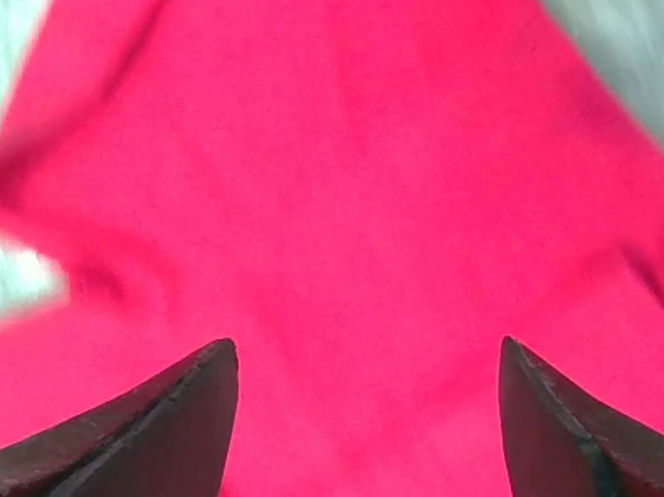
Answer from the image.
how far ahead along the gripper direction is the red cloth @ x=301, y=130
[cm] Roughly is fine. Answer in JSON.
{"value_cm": 12}
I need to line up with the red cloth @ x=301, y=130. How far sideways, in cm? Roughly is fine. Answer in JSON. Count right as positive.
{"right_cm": -3}
